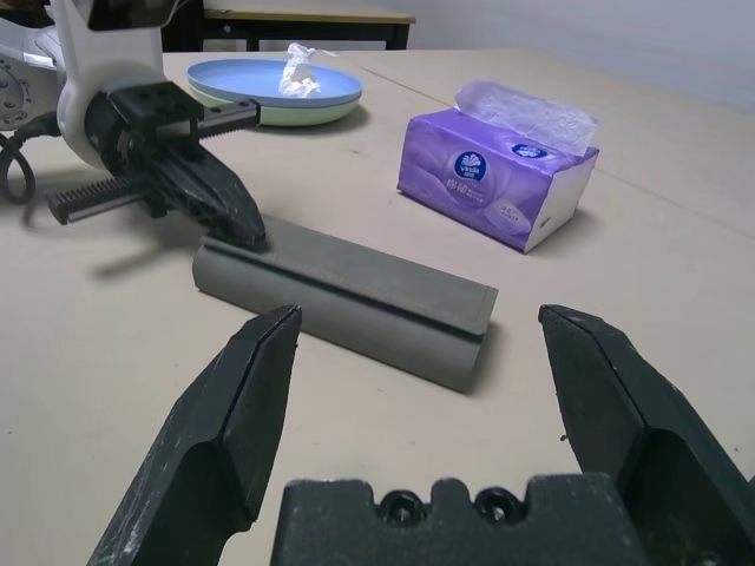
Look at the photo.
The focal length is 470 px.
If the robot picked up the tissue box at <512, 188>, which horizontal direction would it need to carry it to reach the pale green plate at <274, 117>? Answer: left
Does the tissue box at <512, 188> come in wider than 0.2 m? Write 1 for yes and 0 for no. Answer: 0
